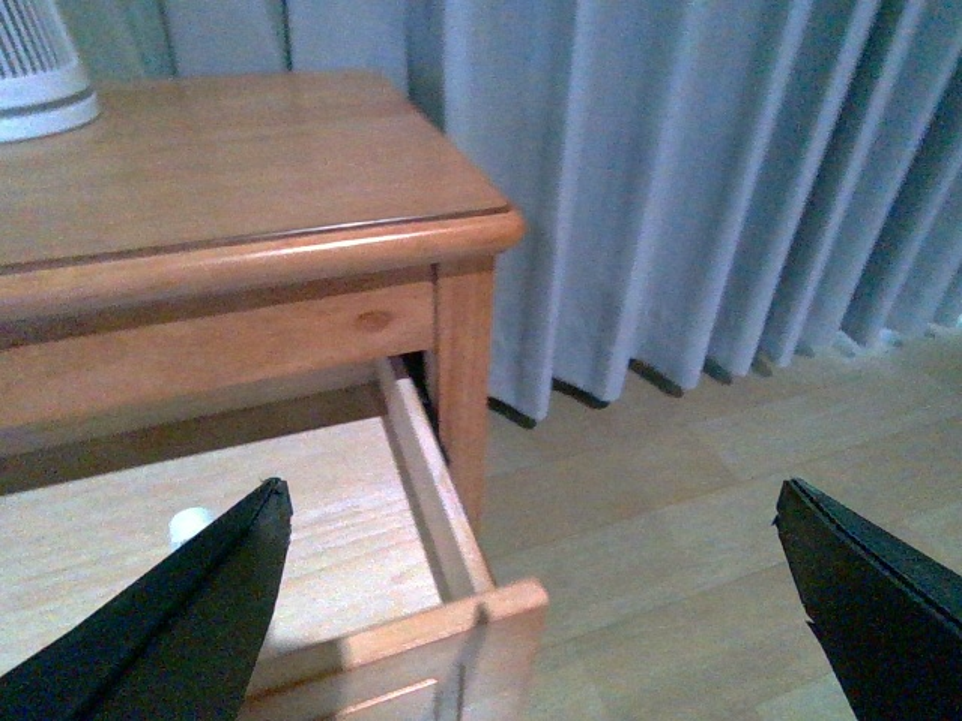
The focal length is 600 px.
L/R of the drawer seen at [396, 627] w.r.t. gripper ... Left
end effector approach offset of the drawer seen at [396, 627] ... 8.4 cm
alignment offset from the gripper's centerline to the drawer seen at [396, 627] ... Left by 4.3 cm and down by 14.7 cm
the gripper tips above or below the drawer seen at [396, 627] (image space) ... Above
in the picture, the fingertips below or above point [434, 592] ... Above
